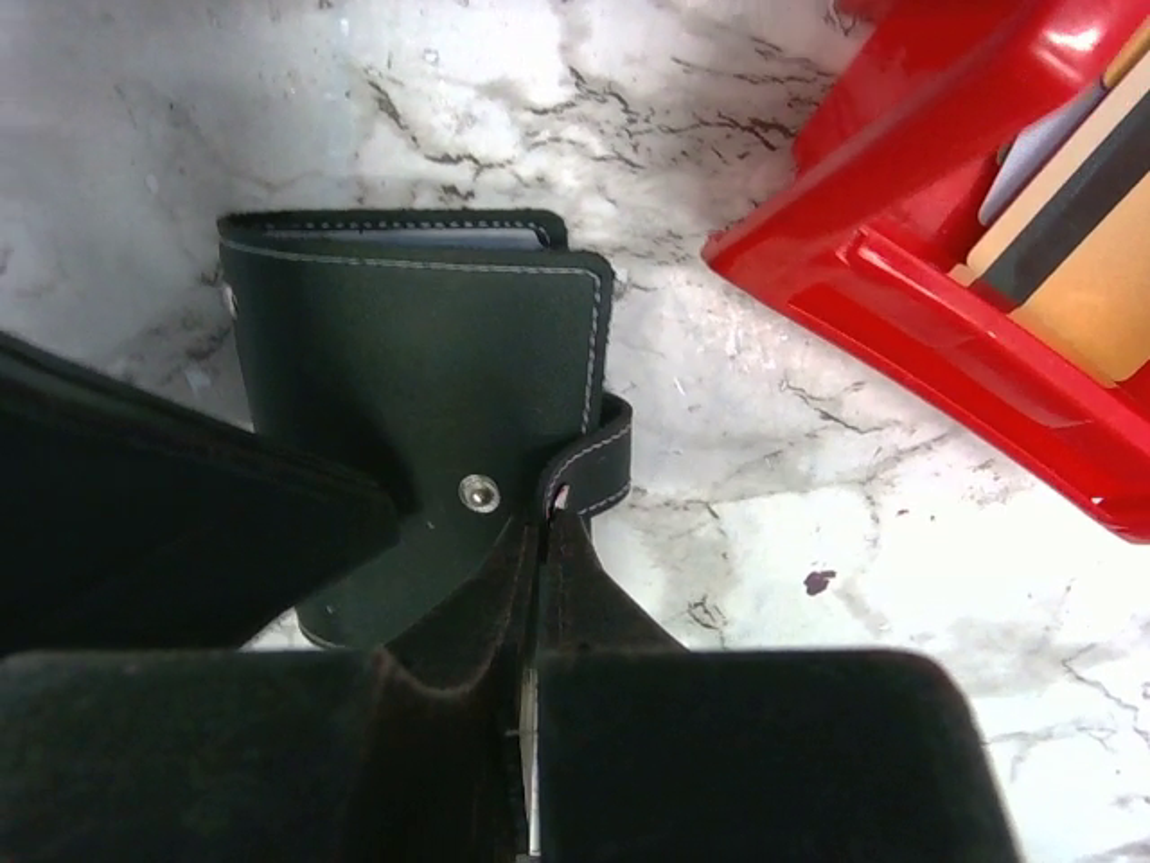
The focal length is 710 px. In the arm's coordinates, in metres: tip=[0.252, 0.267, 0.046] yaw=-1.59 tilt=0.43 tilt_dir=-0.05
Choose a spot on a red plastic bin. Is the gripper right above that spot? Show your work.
Red plastic bin: at (849, 252)
Spot straight below the gripper: (556, 458)
Error right in the picture ≈ 0.050 m
Error up in the picture ≈ 0.060 m
Picture right, in the arm's axes = (cos(yaw), sin(yaw)) = (cos(-1.59), sin(-1.59)) = (-0.019, -1.000)
Picture up, in the arm's axes = (-sin(yaw), cos(yaw)) = (1.000, -0.019)
Move = error right · picture right + error up · picture up = 0.050 · (-0.019, -1.000) + 0.060 · (1.000, -0.019) = (0.059, -0.051) m
Goal = tip + move = (0.252, 0.267) + (0.059, -0.051) = (0.311, 0.216) m
Distance to move = √(0.059² + (-0.051)²) = 0.078 m
Lined up (within 0.02 m)? 0.078 ≥ 0.02, so no
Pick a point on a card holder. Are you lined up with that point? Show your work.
Card holder: at (421, 349)
Spot straight below the gripper: (556, 458)
Error right in the picture ≈ -0.024 m
Error up in the picture ≈ 0.039 m
Picture right, in the arm's axes = (cos(yaw), sin(yaw)) = (cos(-1.59), sin(-1.59)) = (-0.019, -1.000)
Picture up, in the arm's axes = (-sin(yaw), cos(yaw)) = (1.000, -0.019)
Move = error right · picture right + error up · picture up = -0.024 · (-0.019, -1.000) + 0.039 · (1.000, -0.019) = (0.039, 0.023) m
Goal = tip + move = (0.252, 0.267) + (0.039, 0.023) = (0.291, 0.290) m
Distance to move = √(0.039² + 0.023²) = 0.045 m
Lined up (within 0.02 m)? 0.045 ≥ 0.02, so no
